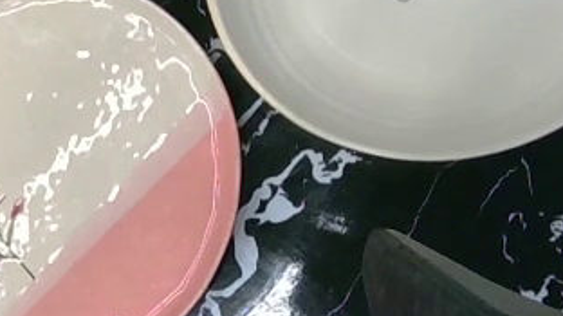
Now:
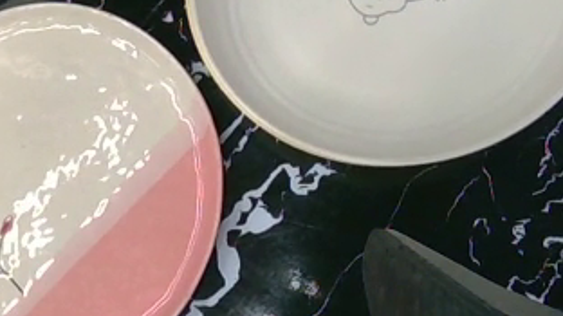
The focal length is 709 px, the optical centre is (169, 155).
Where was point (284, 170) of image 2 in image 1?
[306, 156]
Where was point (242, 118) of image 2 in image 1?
[261, 101]
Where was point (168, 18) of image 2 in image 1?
out of view
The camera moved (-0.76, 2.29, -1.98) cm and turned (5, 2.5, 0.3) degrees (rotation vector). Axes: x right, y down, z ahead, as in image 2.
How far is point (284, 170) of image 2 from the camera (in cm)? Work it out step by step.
Same point in image 1: (306, 156)
Lens distortion: small
Corrected for the turn = (306, 156) rotated by (-5, -2.5, -0.3) degrees = (275, 217)
Shift in y = 217 - 170 = 47 px
Pixels from centre = 217 - 155 = 62 px
Depth = (focal length · move down - pixels from centre · move ahead) / shift = (709 · 2.29 - 62 · (-1.98)) / 47 = (1623.61 - (-122.76)) / 47 = 1746.37 / 47 = 37.2 cm
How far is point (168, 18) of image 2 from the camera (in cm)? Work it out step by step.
Same point in image 1: out of view, so can't triangulate
Estimated depth ≈ 39.8 cm
